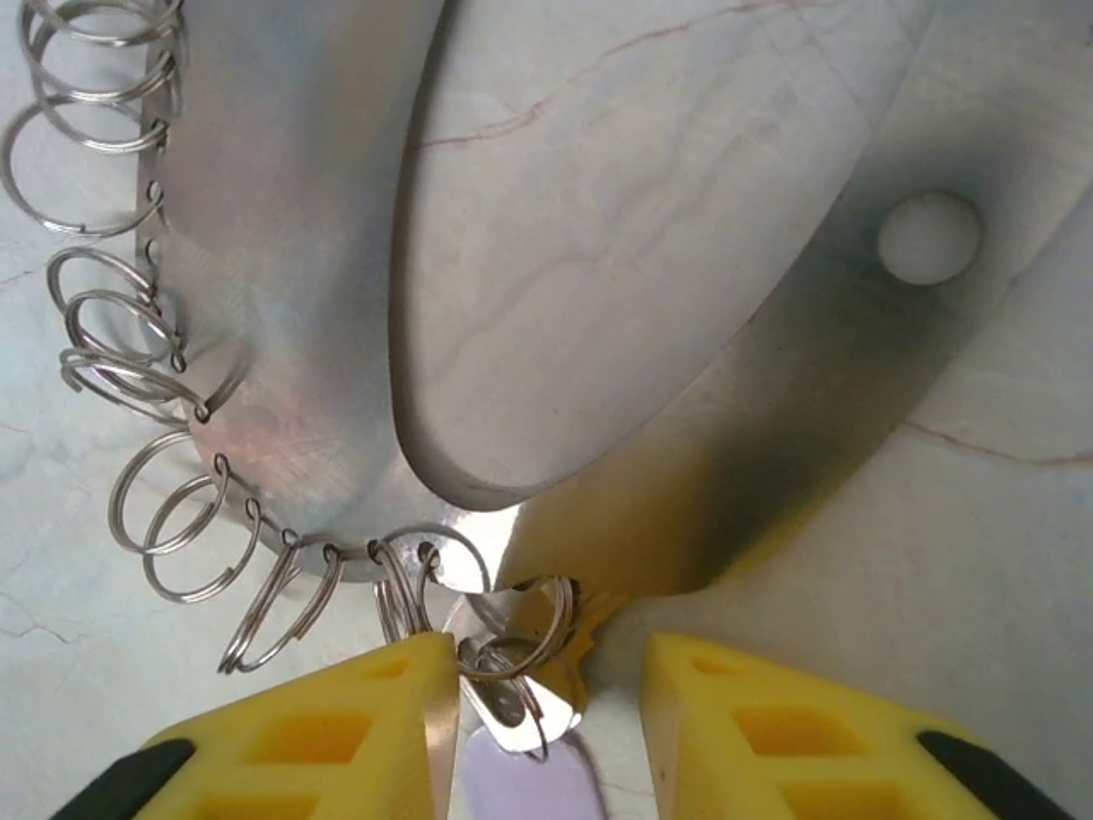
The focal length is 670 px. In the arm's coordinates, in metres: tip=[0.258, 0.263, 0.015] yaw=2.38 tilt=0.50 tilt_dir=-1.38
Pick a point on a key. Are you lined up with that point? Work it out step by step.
Key: at (521, 773)
Where the gripper would land: (560, 651)
Gap right in the picture ≈ -0.008 m
Gap up in the picture ≈ -0.024 m
Picture right, in the arm's axes = (cos(yaw), sin(yaw)) = (cos(2.38), sin(2.38)) = (-0.724, 0.690)
Picture up, in the arm's axes = (-sin(yaw), cos(yaw)) = (-0.690, -0.724)
Move = gap right × picture right + gap up × picture up = -0.008 × (-0.724, 0.690) + (-0.024) × (-0.690, -0.724) = (0.022, 0.012) m
Goal = tip + move = (0.258, 0.263) + (0.022, 0.012) = (0.280, 0.275) m
Distance to move = √(0.022² + 0.012²) = 0.025 m
Lined up (within 0.02 m)? 0.025 ≥ 0.02, so no
